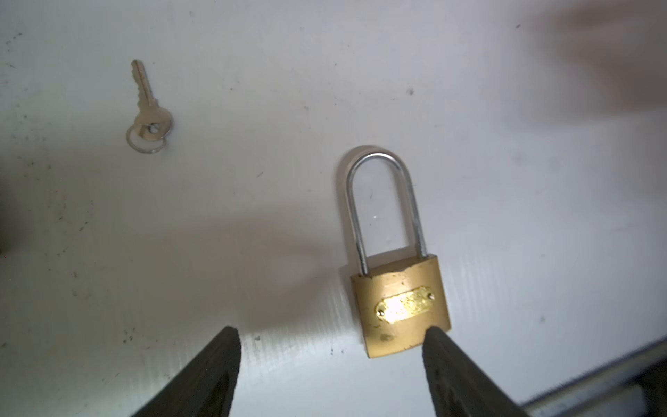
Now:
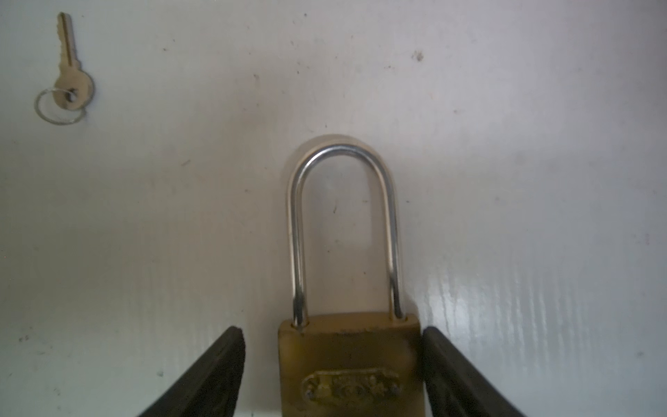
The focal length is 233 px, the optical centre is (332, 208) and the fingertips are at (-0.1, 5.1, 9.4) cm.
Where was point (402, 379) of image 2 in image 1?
[434, 291]
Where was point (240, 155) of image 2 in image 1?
[301, 165]
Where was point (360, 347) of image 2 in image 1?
[407, 278]
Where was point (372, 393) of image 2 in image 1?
[418, 304]
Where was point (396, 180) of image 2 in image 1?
[409, 172]
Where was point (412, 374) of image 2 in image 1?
[438, 288]
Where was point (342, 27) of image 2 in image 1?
[361, 72]
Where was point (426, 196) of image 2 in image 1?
[427, 180]
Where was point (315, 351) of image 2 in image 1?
[380, 286]
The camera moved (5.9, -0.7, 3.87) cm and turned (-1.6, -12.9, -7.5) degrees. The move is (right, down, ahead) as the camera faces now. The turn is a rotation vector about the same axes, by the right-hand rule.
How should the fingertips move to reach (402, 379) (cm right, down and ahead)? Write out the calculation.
Match in image 1: (434, 291)
Lens distortion: small
Without the rotation = (434, 291) rotated by (1.6, 12.9, 7.5) degrees = (489, 312)
Disparity in x = 489 − 402 = 87 px
Pixels from centre = 489 − 332 = 157 px
Depth = (focal length × move right − pixels from centre × move ahead) / disparity = (233 × 5.9 − 157 × 3.87) / 87 = (1374.7 − 607.59) / 87 = 767.11 / 87 = 8.8 cm
Right of the camera ≈ 2.6 cm
Down from the camera ≈ 6.0 cm
Offset = (right, down, depth) − fingertips = (2.6, 6.0, 8.8) − (-0.1, 5.1, 9.4) = (2.7, 0.9, -0.6) cm
Between the fingers? maybe
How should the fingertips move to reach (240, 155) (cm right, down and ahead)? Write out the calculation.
Match in image 1: (301, 165)
Lens distortion: small
Without the rotation = (301, 165) rotated by (1.6, 12.9, 7.5) degrees = (360, 158)
Disparity in x = 360 − 240 = 120 px
Pixels from centre = 360 − 332 = 28 px
Depth = (focal length × move right − pixels from centre × move ahead) / disparity = (233 × 5.9 − 28 × 3.87) / 120 = (1374.7 − 108.36) / 120 = 1266.34 / 120 = 10.6 cm
Right of the camera ≈ -4.2 cm
Down from the camera ≈ -2.2 cm
Offset = (right, down, depth) − fingertips = (-4.2, -2.2, 10.6) − (-0.1, 5.1, 9.4) = (-4.1, -7.3, 1.2) cm
Between the fingers? no
